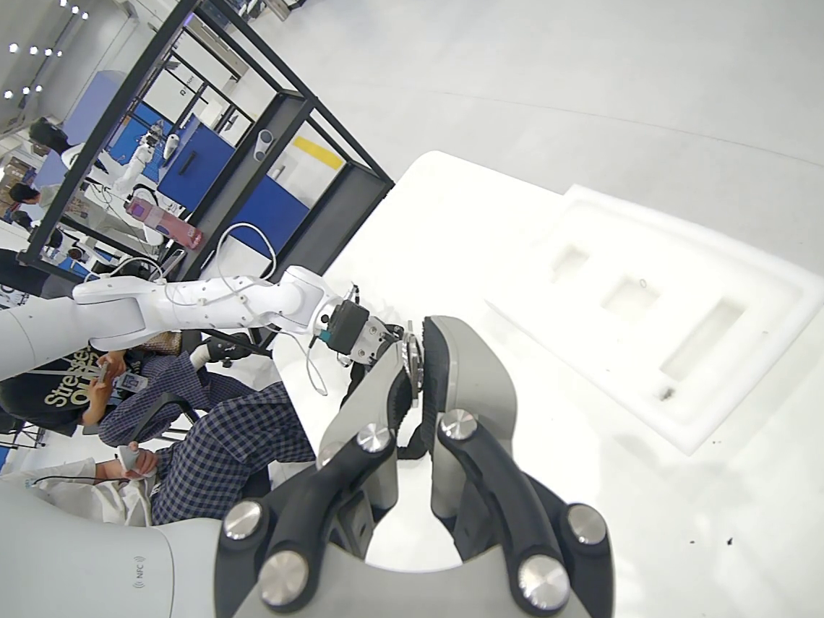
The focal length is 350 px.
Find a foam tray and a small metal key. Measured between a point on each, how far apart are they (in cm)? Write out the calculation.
Foam tray: pixel (669, 313), depth ≈ 36.0 cm
Small metal key: pixel (413, 359), depth ≈ 11.8 cm
Difference across the image ≈ 27.1 cm
Depth difference = 36.0 − 11.8 = 24.2 cm
Distance = √(difference across the image² + depth difference²) = √(27.1² + 24.2²) = 36.3 cm
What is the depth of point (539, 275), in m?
0.464
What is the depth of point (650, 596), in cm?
30.9
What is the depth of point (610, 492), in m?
0.360
